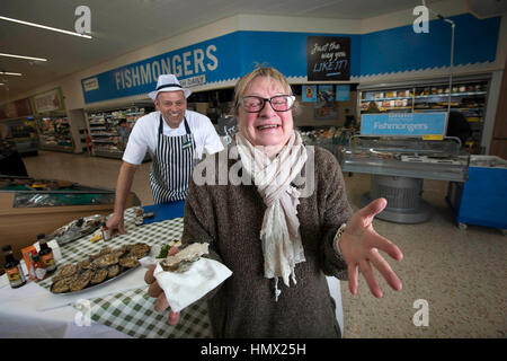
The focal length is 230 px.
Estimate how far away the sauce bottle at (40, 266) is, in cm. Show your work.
Edges: (36, 253), (41, 280)
True size ≈ 15.7 cm
Apparent size = sqrt((41 - 36)^2 + (280 - 253)^2) = 27 px
Distance = focal length * true size / apparent size = 230 * 15.7 / 27 = 133.7 cm
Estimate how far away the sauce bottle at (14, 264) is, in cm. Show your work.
Edges: (4, 246), (19, 287)
True size ≈ 22.9 cm
Apparent size = sqrt((19 - 4)^2 + (287 - 246)^2) = 44 px
Distance = focal length * true size / apparent size = 230 * 22.9 / 44 = 119.7 cm
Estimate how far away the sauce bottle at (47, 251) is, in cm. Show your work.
Edges: (41, 234), (50, 273)
True size ≈ 23.8 cm
Apparent size = sqrt((50 - 41)^2 + (273 - 234)^2) = 40 px
Distance = focal length * true size / apparent size = 230 * 23.8 / 40 = 136.8 cm
